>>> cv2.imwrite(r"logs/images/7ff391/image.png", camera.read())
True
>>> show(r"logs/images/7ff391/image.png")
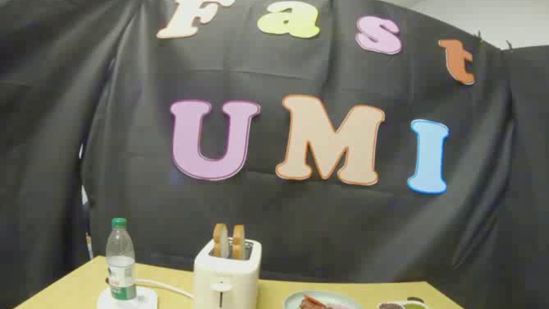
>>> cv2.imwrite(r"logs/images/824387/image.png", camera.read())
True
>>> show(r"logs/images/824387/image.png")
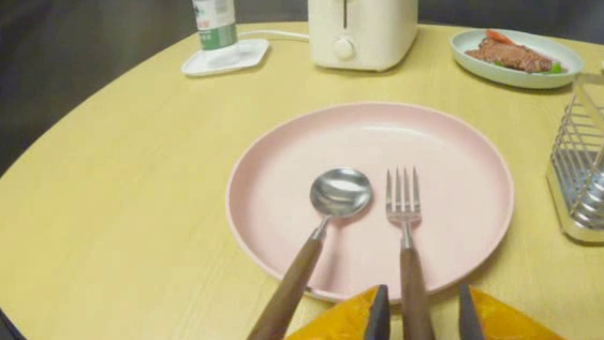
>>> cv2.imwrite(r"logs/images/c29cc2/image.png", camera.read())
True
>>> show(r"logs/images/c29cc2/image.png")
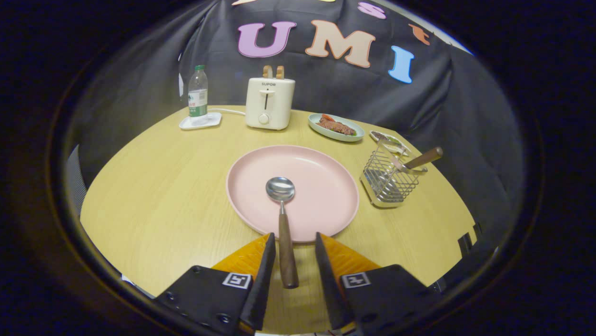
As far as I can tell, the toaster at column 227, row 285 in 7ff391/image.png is 0.419 m from the camera.
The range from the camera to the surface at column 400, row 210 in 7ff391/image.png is 0.861 m.
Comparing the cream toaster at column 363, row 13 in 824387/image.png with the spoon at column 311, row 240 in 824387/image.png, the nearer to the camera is the spoon.
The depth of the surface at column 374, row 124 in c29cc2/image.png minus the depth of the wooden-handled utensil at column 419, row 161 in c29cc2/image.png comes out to 0.666 m.
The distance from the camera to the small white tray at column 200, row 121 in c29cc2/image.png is 0.405 m.
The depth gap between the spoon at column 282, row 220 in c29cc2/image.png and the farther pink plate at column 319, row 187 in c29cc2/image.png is 0.101 m.
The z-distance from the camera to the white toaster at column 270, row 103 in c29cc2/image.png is 0.378 m.
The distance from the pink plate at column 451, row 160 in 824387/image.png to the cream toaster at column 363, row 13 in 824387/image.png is 0.248 m.
